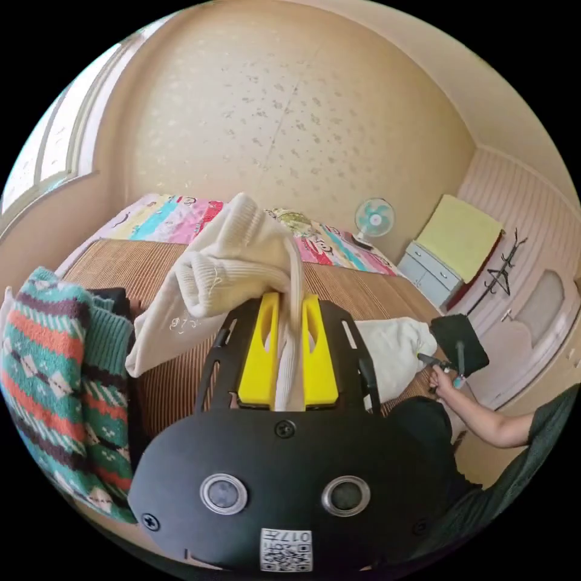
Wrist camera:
camera range to the point at (372, 200): 1.31 meters.
the point at (315, 256) range from camera: 0.98 meters.
the point at (364, 154) z-depth: 1.20 meters.
3D dist the point at (388, 170) to the point at (372, 200): 0.55 meters.
distance to the point at (341, 198) minus distance to the point at (402, 396): 1.08 meters.
